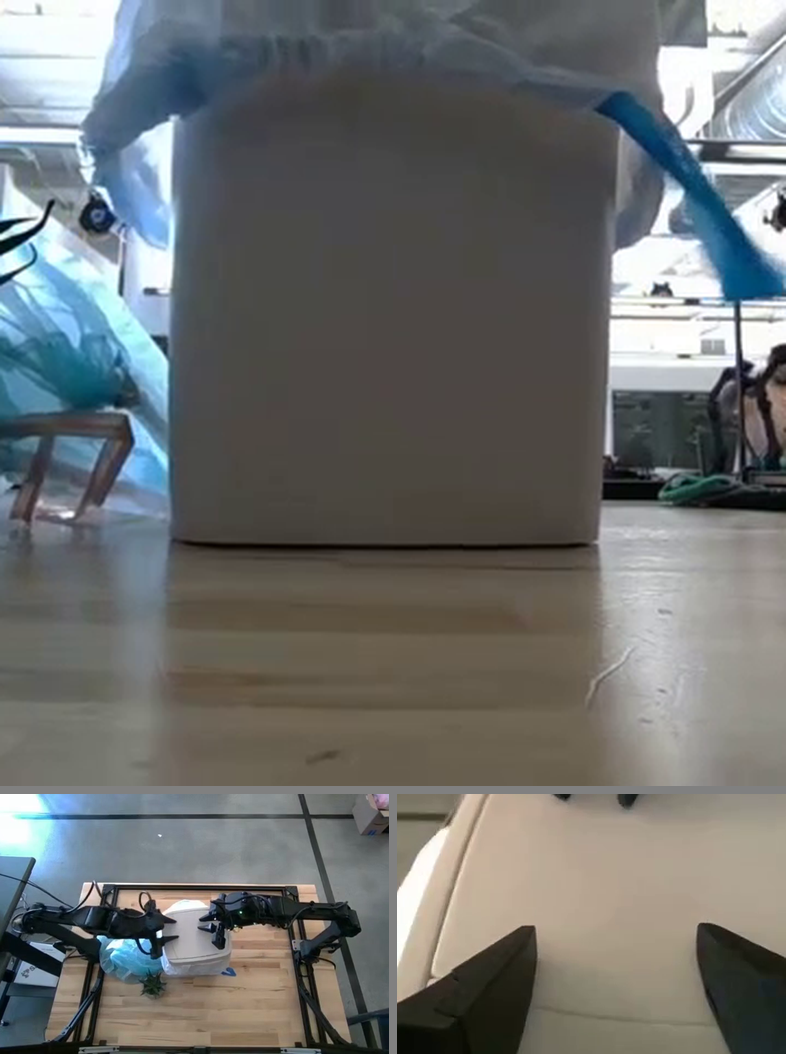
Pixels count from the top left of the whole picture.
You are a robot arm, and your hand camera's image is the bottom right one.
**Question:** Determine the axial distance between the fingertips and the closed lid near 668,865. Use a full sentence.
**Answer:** The closed lid near 668,865 lies ahead of the gripper tips, along the gripper axis, by 3.2cm.

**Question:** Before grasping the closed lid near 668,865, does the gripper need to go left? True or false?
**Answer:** False

